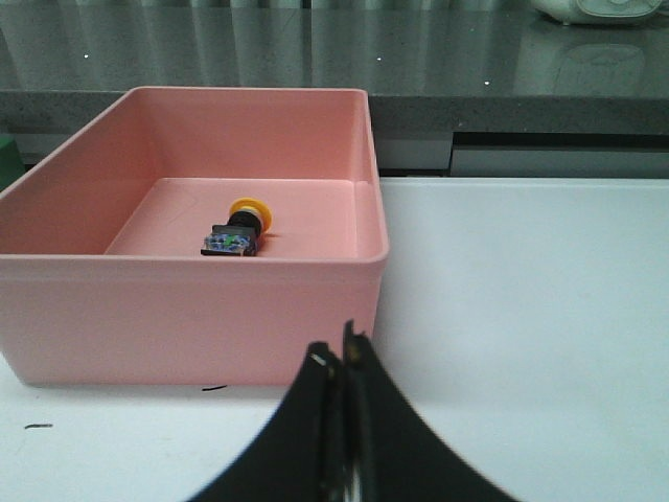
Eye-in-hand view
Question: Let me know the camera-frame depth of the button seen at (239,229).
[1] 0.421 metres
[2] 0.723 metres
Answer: 1

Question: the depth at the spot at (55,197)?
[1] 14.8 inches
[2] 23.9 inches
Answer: 1

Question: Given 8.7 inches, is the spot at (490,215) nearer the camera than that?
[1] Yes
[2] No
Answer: 2

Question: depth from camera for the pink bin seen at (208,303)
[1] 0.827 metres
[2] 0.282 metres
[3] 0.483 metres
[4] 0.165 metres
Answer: 2

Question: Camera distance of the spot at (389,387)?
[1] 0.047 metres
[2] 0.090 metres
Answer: 2

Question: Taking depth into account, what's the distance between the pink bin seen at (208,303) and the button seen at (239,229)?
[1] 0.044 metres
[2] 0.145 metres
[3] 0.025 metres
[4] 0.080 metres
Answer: 2

